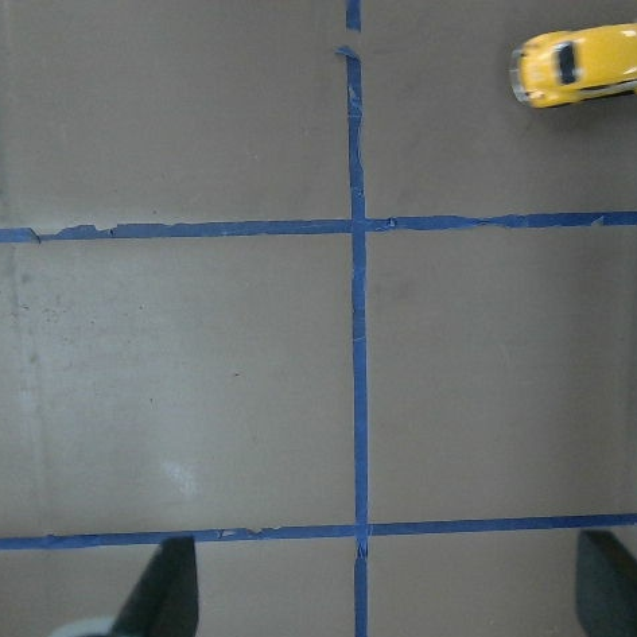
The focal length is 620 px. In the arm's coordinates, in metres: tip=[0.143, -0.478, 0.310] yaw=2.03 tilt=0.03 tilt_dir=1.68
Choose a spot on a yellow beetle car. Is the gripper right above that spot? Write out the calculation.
Yellow beetle car: at (562, 68)
Going straight down, the gripper lands at: (342, 357)
Offset right in the picture ≈ 0.144 m
Offset up in the picture ≈ 0.197 m
Picture right, in the arm's axes = (cos(yaw), sin(yaw)) = (cos(2.03), sin(2.03)) = (-0.443, 0.896)
Picture up, in the arm's axes = (-sin(yaw), cos(yaw)) = (-0.896, -0.443)
Move = offset right × picture right + offset up × picture up = 0.144 × (-0.443, 0.896) + 0.197 × (-0.896, -0.443) = (-0.240, 0.042) m
New position = tip + move = (0.143, -0.478) + (-0.240, 0.042) = (-0.097, -0.436) m
Distance to move = √((-0.240)² + 0.042²) = 0.244 m
Lined up (within 0.02 m)? 0.244 ≥ 0.02, so no
